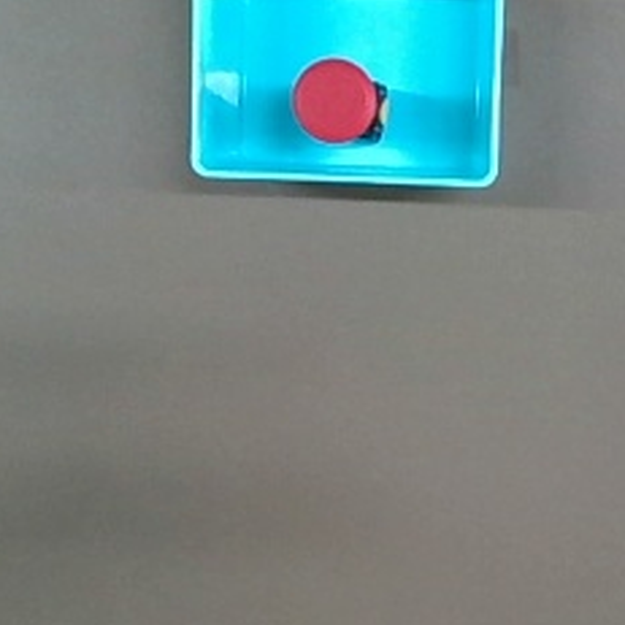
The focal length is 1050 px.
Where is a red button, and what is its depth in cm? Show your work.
Location: (334, 93)
Edges: (305, 71), (366, 132)
Apparent size = √((366 - 305)² + (132 - 71)²) = 86 px
True size ≈ 4.0 cm
Depth = focal length × true size / apparent size = 1050 × 4.0 / 86 = 48.8 cm
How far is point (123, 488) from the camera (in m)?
0.59
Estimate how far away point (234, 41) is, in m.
0.56
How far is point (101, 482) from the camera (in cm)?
58.6
